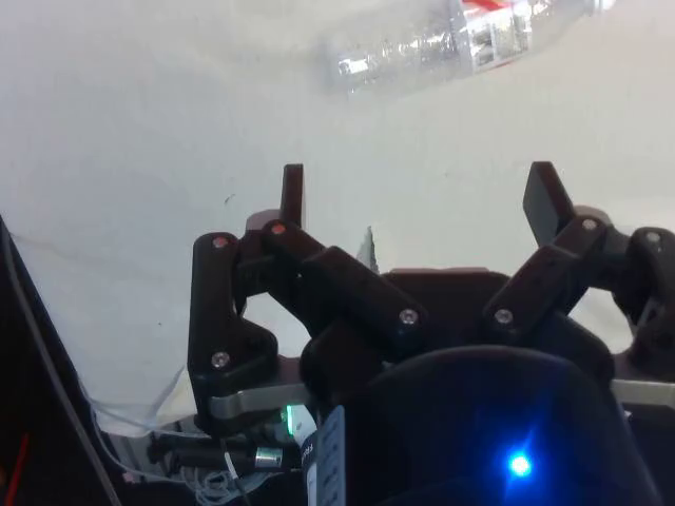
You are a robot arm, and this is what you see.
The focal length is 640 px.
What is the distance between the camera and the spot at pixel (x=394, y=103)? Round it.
60 cm
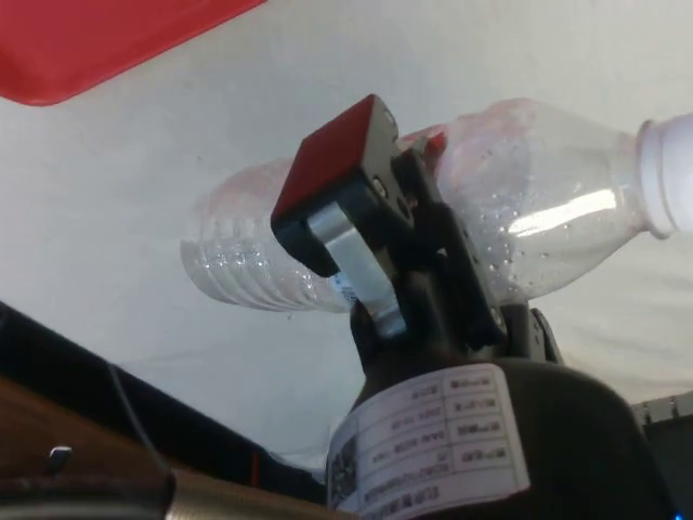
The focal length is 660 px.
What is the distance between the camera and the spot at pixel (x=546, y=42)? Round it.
45 cm
